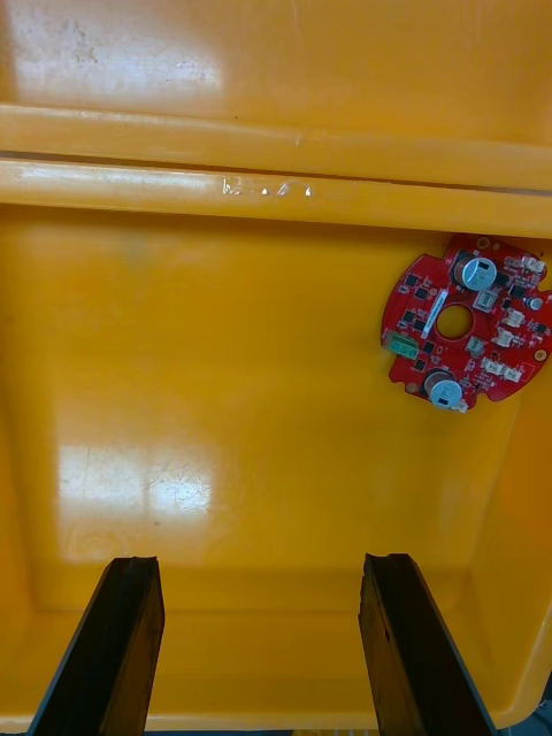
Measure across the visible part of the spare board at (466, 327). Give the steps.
Physical span ≈ 9.3 cm
Opposite edges: (466, 238), (466, 411)
Span in the image = 411 - 238 = 173 px
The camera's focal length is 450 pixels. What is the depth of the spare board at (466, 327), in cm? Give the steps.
Distance = focal length · physical span / span in the image = 450 · 9.3 / 173 = 24.2 cm
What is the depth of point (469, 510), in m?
0.295
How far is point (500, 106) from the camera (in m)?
0.213
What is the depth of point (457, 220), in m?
0.168
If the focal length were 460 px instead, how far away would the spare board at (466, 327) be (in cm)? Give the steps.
Distance = focal length · physical span / span in the image = 460 · 9.3 / 173 = 24.7 cm
